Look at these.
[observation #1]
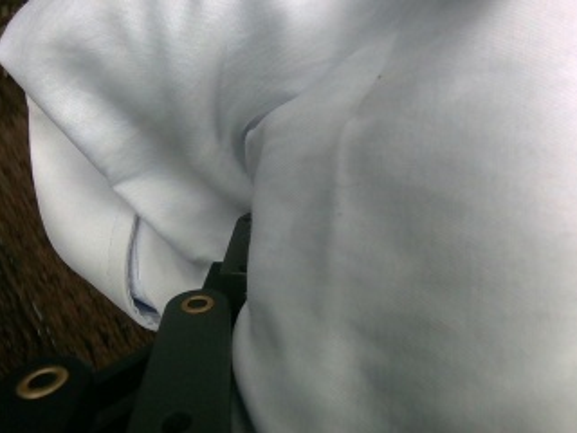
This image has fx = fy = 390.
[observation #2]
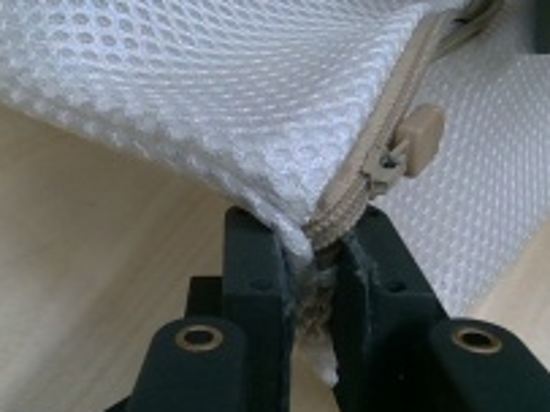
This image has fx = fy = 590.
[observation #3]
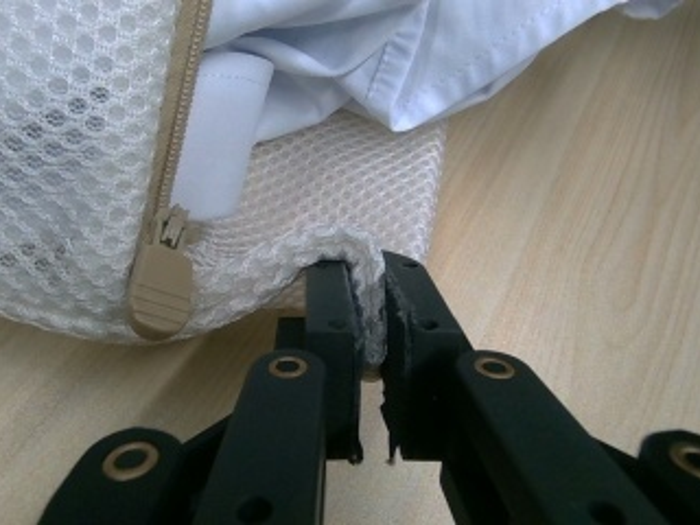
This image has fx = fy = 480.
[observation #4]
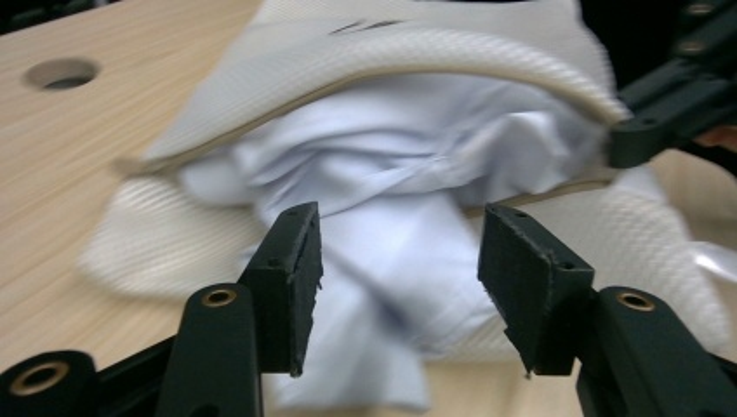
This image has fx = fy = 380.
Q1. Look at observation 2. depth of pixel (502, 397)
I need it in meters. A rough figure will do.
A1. around 0.06 metres

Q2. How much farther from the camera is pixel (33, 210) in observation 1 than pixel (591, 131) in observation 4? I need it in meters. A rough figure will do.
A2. 0.10 metres

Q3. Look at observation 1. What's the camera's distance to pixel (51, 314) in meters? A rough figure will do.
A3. around 0.23 metres

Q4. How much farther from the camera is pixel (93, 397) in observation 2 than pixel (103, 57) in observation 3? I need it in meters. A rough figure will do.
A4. 0.04 metres

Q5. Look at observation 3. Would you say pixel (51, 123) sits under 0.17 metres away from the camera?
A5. yes

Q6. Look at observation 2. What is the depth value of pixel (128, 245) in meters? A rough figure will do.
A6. around 0.15 metres

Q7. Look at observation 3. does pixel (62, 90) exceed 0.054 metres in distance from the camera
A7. yes

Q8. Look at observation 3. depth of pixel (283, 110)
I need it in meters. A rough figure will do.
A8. around 0.14 metres

